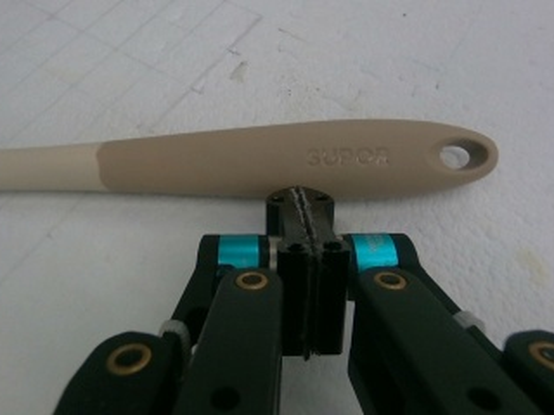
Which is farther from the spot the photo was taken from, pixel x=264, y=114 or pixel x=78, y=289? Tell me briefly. I think pixel x=264, y=114.
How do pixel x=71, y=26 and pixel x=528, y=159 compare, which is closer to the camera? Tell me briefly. Should be pixel x=528, y=159.
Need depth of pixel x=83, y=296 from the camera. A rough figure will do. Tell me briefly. 10 centimetres, roughly.
